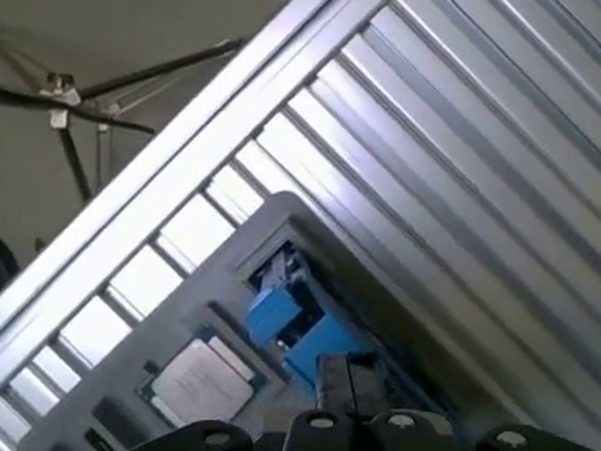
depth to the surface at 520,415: 35.6 centimetres
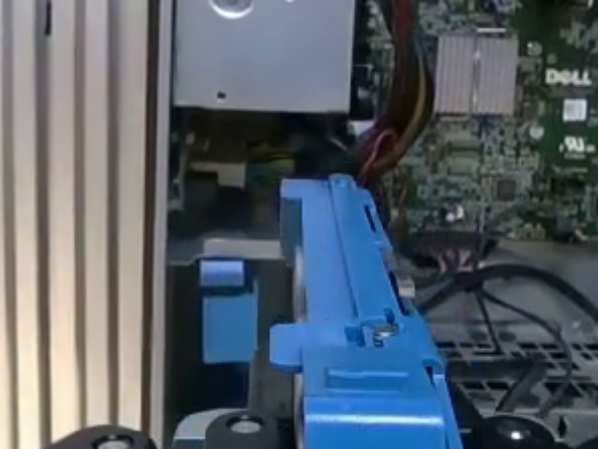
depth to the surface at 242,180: 35.8 centimetres
